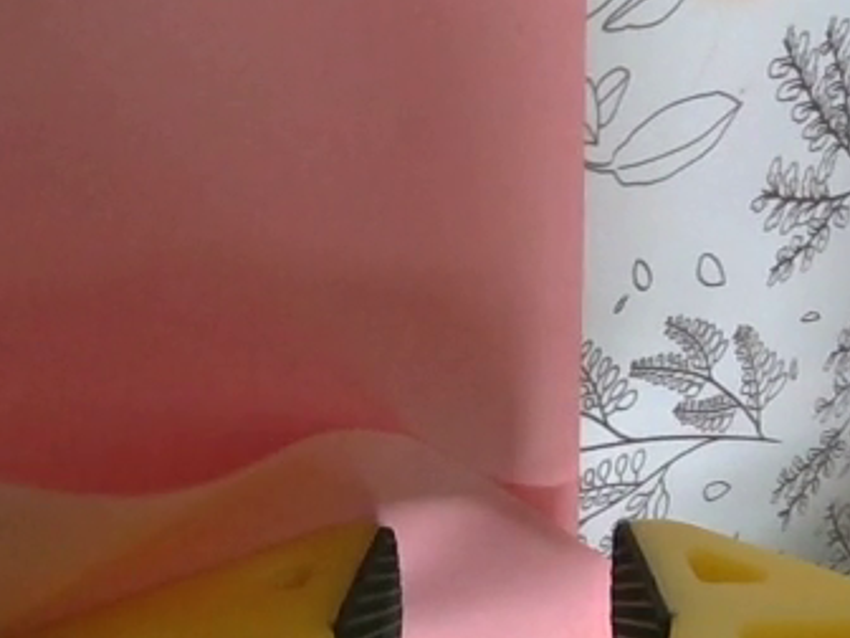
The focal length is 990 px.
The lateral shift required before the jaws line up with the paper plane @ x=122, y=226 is 1 in to the left.
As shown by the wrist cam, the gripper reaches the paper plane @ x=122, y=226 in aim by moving up.
